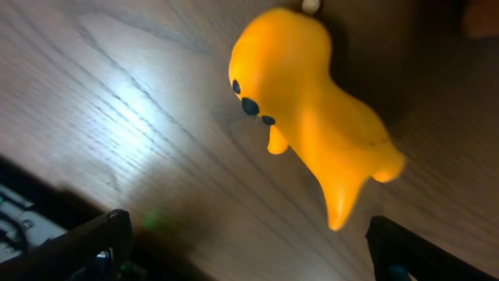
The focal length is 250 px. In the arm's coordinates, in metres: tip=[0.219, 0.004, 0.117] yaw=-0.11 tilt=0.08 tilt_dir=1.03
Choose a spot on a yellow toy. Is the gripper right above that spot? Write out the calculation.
Yellow toy: at (321, 121)
Going straight down, the gripper lands at: (242, 128)
Gap right in the image ≈ 0.047 m
Gap up in the image ≈ 0.022 m
Image right, in the arm's axes = (cos(yaw), sin(yaw)) = (cos(-0.11), sin(-0.11)) = (0.994, -0.110)
Image up, in the arm's axes = (-sin(yaw), cos(yaw)) = (0.110, 0.994)
Move = gap right × image right + gap up × image up = 0.047 × (0.994, -0.110) + 0.022 × (0.110, 0.994) = (0.049, 0.017) m
New position = tip + move = (0.219, 0.004) + (0.049, 0.017) = (0.268, 0.021) m
Length of the move = √(0.049² + 0.017²) = 0.052 m
Lined up (within 0.02 m)? 0.052 ≥ 0.02, so no
